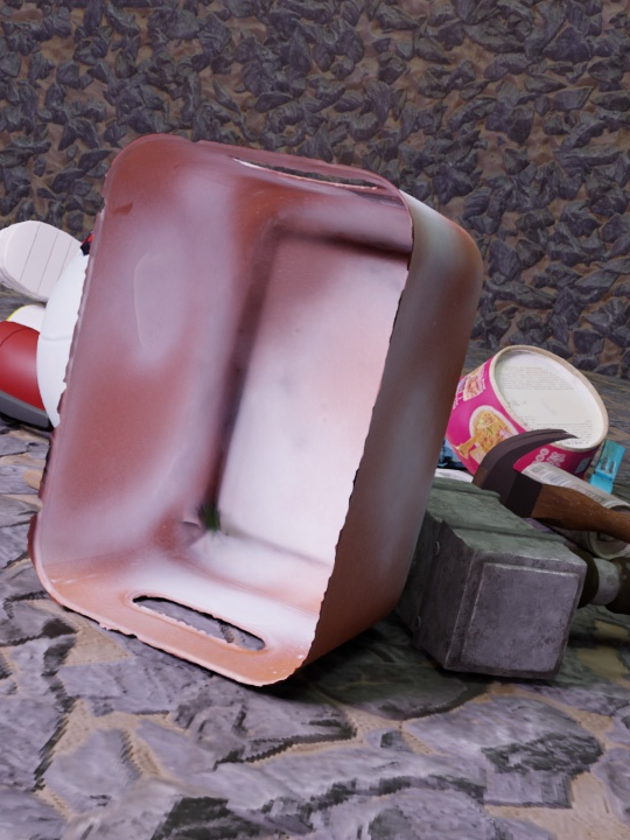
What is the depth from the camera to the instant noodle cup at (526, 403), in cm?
111.0
